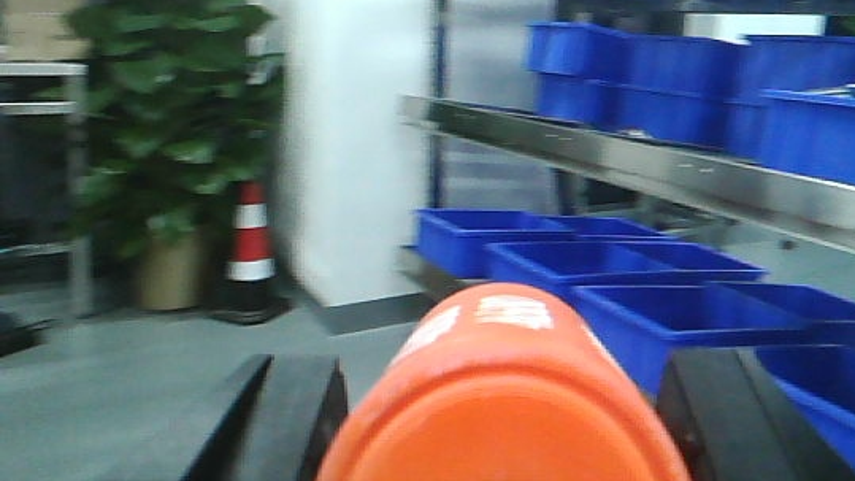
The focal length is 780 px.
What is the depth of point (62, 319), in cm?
317.0
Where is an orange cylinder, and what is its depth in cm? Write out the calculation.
Location: (508, 461)
Opposite edges: (335, 438), (671, 438)
Apparent size = 671 − 335 = 336 px
Physical size ≈ 3.6 cm
Distance from the camera = focal length × physical size ÷ apparent size = 780 × 3.6 ÷ 336 = 8.4 cm
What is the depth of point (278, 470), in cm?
8.4
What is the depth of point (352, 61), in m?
2.90
